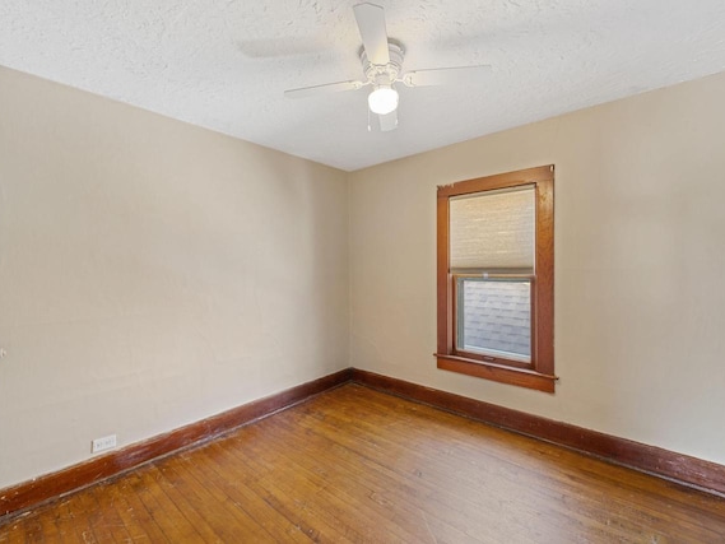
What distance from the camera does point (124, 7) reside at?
4.62 feet

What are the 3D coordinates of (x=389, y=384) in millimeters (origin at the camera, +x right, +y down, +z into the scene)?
(276, 1185, 3517)

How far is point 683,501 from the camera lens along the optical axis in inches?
75.4

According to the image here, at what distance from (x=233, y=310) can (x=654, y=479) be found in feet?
10.3

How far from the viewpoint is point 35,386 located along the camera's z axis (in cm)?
187

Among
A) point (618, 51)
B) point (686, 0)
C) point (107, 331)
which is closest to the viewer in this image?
point (686, 0)

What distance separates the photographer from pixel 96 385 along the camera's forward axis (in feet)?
6.82

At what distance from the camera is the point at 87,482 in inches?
78.5

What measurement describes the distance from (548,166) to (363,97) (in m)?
1.51

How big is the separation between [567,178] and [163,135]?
9.86 feet

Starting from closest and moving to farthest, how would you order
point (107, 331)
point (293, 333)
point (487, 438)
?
point (107, 331) → point (487, 438) → point (293, 333)

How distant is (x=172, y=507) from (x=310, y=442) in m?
0.96

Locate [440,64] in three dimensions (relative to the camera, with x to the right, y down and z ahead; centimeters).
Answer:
(43, -117, 188)

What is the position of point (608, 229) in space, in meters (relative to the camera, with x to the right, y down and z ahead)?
(1.71, -0.29, 2.35)

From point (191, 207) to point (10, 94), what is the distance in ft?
3.57

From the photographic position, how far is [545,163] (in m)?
2.61

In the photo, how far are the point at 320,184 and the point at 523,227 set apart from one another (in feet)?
6.72

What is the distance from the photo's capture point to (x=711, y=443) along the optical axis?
2.03 meters

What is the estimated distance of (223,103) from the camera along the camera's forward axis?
2.26 meters

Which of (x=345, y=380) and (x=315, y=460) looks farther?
(x=345, y=380)

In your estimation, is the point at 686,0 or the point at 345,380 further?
the point at 345,380

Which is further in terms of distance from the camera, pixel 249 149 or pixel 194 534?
pixel 249 149

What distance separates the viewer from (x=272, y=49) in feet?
5.61
